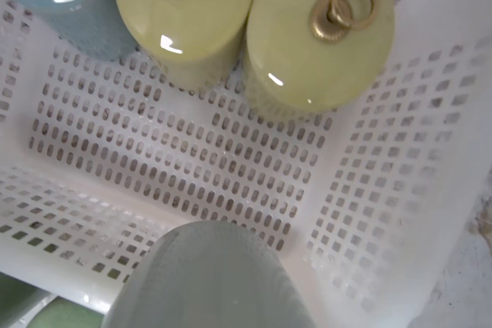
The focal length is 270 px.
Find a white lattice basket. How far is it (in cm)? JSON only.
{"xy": [38, 156], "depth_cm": 24.7}
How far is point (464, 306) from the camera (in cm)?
25.7
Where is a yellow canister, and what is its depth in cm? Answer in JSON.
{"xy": [182, 3], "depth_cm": 14.3}
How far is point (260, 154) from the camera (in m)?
0.25
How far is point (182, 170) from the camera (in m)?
0.25
